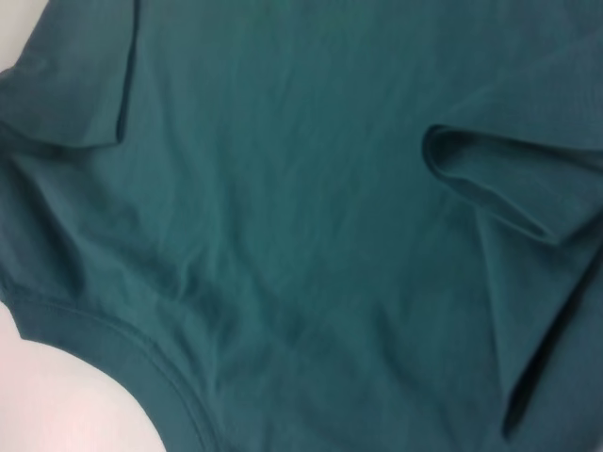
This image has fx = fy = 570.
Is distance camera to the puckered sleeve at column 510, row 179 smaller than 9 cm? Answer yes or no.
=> No
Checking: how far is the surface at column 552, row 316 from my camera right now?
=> 20.3 cm
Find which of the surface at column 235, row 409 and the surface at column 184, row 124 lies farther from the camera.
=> The surface at column 184, row 124
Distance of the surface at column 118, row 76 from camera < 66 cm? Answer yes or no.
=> Yes
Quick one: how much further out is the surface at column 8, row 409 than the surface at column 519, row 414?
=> 16.9 cm
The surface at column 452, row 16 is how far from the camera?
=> 26.4 cm
